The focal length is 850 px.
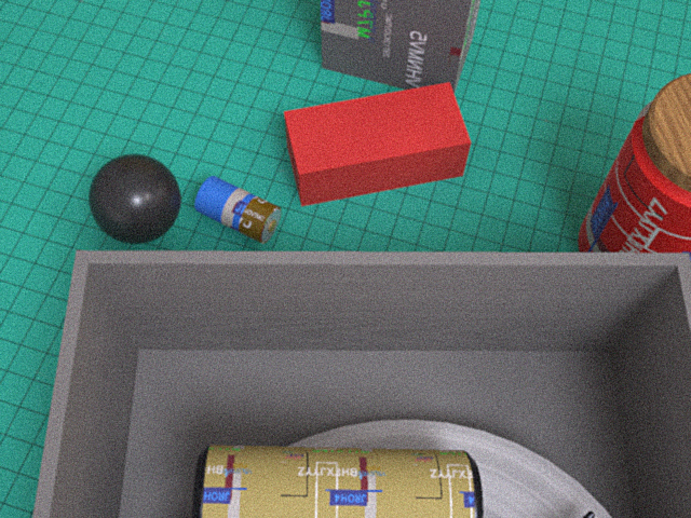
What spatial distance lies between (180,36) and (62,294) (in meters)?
0.219

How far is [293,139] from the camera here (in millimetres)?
542

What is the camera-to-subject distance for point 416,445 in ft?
1.538

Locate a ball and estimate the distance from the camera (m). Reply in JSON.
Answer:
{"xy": [134, 199], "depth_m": 0.506}

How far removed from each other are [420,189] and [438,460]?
221 mm

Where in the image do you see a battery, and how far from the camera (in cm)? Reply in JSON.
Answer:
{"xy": [238, 209], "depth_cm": 53.5}

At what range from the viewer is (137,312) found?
1.524ft

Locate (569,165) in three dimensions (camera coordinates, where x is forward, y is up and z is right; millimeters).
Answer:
(582, 64, 154)

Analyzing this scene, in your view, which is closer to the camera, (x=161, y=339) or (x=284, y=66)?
(x=161, y=339)

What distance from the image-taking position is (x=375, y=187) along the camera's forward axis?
56.5cm

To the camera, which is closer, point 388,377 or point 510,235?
point 388,377

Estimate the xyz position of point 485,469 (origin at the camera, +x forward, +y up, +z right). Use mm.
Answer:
(453, -113, 75)

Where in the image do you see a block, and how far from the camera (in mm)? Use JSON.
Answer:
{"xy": [376, 144], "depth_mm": 541}

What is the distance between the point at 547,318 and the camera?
0.472 m

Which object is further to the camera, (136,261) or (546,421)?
(546,421)

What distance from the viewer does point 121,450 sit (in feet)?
1.557

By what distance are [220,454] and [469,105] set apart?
324 mm

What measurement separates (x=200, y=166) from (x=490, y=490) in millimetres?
288

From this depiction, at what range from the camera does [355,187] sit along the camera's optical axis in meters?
0.559

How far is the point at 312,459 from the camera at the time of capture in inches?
15.74
